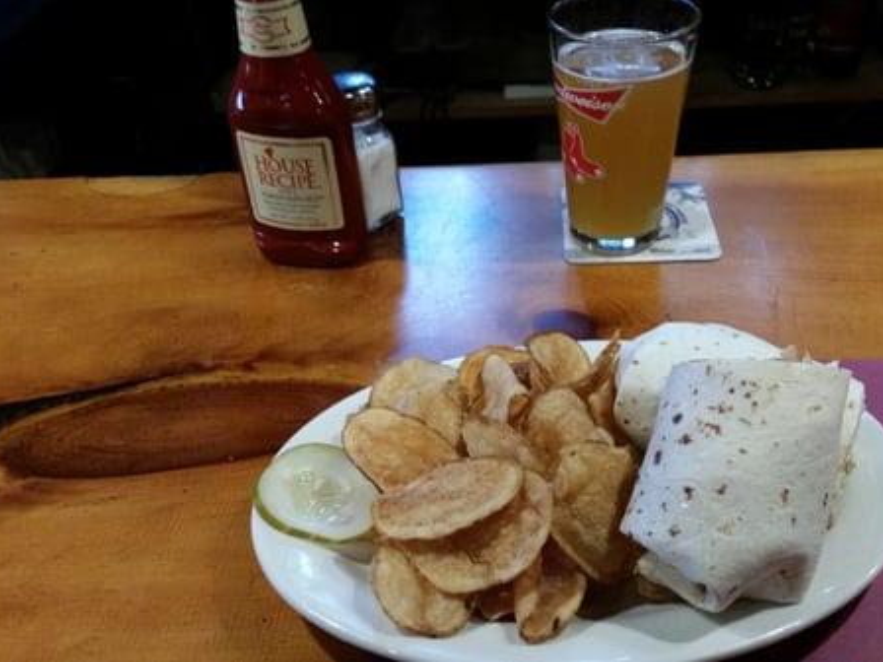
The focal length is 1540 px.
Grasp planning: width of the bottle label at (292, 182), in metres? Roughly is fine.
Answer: My estimate is 0.06 metres.
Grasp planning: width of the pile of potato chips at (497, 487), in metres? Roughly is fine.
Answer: My estimate is 0.14 metres.
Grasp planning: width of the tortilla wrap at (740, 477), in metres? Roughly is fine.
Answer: My estimate is 0.08 metres.
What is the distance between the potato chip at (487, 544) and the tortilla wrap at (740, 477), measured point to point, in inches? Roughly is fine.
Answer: 4 inches or so.
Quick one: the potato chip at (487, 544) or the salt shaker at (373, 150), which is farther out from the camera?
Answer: The salt shaker is the more distant one.
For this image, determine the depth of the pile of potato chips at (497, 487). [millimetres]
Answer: Roughly 648 millimetres.
